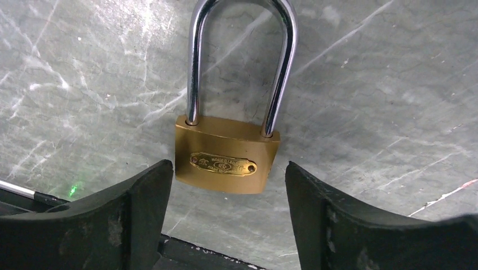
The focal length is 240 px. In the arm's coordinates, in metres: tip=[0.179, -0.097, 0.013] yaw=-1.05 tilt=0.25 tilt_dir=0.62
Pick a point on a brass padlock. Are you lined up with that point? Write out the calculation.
Brass padlock: pixel (226, 147)
Going straight down, the gripper lands at: (228, 164)
Offset right in the image ≈ -0.001 m
Offset up in the image ≈ 0.020 m
Image right, in the arm's axes = (cos(yaw), sin(yaw)) = (cos(-1.05), sin(-1.05)) = (0.498, -0.867)
Image up, in the arm's axes = (-sin(yaw), cos(yaw)) = (0.867, 0.498)
Move = offset right × image right + offset up × image up = -0.001 × (0.498, -0.867) + 0.020 × (0.867, 0.498) = (0.017, 0.011) m
New position = tip + move = (0.179, -0.097) + (0.017, 0.011) = (0.196, -0.086) m
Distance to move = √(0.017² + 0.011²) = 0.02025 m
Lined up (within 0.02 m)? 0.02025 ≥ 0.02, so no
